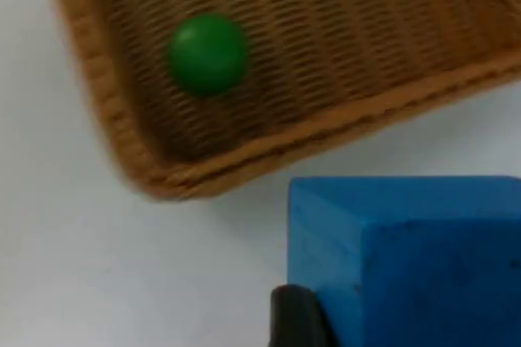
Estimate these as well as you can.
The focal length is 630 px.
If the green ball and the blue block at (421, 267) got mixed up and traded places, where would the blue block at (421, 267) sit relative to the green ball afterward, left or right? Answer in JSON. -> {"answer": "left"}
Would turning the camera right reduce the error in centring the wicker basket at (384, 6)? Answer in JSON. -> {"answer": "yes"}
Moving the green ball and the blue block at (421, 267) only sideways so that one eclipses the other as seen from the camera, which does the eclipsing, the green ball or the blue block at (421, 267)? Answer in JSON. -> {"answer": "the blue block"}
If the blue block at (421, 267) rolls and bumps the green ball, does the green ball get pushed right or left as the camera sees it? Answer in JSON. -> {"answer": "left"}
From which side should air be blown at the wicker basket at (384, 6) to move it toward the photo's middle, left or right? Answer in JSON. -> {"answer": "right"}
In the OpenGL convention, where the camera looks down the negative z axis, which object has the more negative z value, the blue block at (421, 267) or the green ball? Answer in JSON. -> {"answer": "the green ball"}
